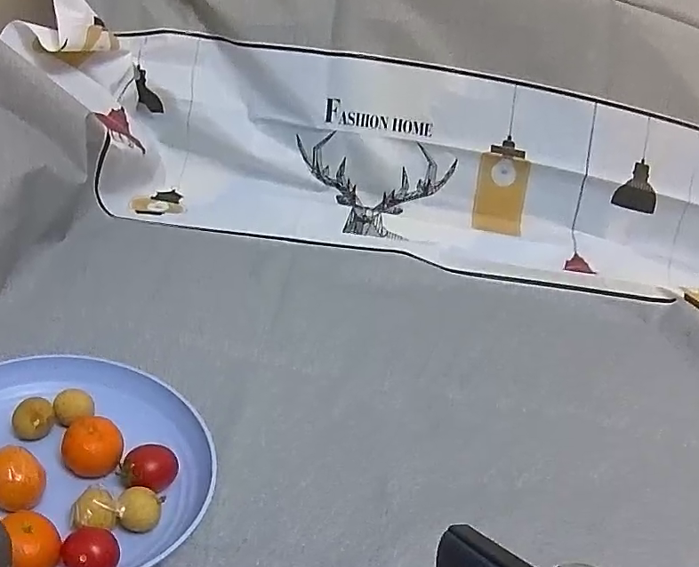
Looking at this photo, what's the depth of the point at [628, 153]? 74.0 cm
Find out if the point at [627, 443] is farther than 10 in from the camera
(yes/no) Yes
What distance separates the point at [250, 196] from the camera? 77.4 cm
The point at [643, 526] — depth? 43.0 cm
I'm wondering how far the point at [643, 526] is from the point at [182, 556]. 32.4 cm
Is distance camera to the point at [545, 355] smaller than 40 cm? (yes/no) No
